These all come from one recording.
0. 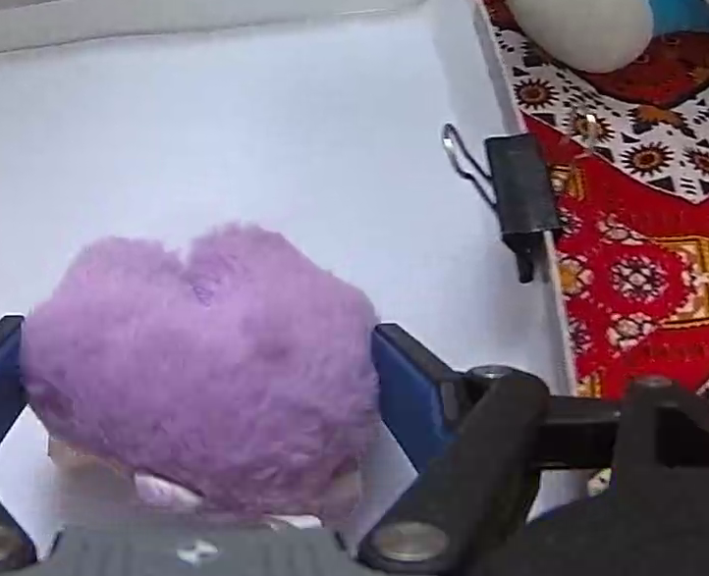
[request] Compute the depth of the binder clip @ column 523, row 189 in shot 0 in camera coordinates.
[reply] Around 17.2 centimeters.
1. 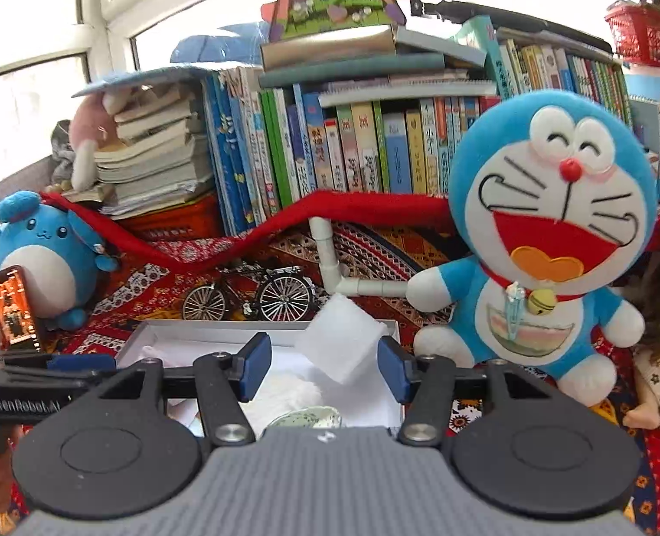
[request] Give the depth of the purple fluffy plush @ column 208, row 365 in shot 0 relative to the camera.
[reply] Around 12.0 centimeters.
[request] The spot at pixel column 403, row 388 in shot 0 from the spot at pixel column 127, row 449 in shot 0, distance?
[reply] Around 4.7 centimeters.
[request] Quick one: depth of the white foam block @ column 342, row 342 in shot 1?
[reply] Around 25.9 centimeters.
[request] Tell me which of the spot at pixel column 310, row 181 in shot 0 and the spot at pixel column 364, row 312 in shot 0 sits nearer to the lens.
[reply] The spot at pixel column 364, row 312 in shot 0.
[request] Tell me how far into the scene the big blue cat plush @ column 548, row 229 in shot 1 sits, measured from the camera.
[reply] Around 17.1 centimeters.
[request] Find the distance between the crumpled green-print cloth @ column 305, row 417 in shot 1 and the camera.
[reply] Around 19.1 centimeters.
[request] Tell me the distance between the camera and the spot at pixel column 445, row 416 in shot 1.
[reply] Around 6.2 centimeters.
